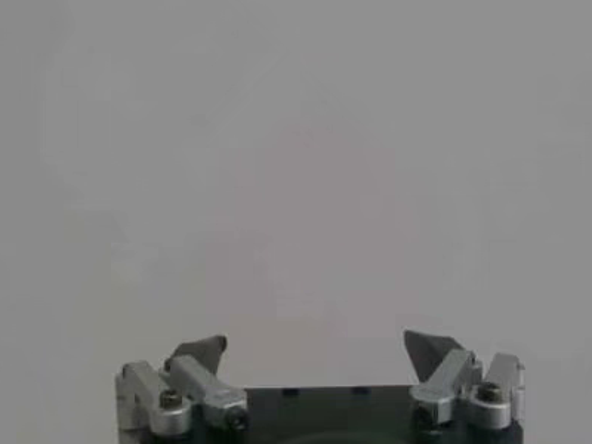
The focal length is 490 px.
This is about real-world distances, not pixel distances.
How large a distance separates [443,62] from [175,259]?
0.970 feet

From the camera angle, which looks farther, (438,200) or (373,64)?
(373,64)

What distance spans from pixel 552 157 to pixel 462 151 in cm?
7.2

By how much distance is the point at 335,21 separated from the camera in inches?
18.70

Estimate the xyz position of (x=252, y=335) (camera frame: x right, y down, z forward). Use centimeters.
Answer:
(-3.6, 9.3, 39.8)

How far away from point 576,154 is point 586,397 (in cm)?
18.9

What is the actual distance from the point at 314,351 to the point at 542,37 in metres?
0.326

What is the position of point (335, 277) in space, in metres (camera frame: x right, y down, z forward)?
(0.032, 0.045, 0.395)

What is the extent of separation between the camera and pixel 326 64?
1.530 feet

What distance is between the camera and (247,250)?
422 millimetres

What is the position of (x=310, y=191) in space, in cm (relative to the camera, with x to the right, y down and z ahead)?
(1.2, -2.6, 42.6)

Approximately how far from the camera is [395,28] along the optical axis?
45.9 cm

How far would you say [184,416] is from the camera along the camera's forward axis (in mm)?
140

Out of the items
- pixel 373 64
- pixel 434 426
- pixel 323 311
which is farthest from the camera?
pixel 373 64

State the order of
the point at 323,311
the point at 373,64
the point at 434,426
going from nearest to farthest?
the point at 434,426 < the point at 323,311 < the point at 373,64

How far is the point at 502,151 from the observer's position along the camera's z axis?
396mm

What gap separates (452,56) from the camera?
1.415 feet

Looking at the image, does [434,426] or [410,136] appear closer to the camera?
[434,426]

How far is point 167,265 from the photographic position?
44.2 centimetres

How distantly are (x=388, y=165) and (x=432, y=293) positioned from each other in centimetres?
11.3

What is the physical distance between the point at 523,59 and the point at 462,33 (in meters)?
0.059

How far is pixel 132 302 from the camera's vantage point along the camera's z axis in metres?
0.438
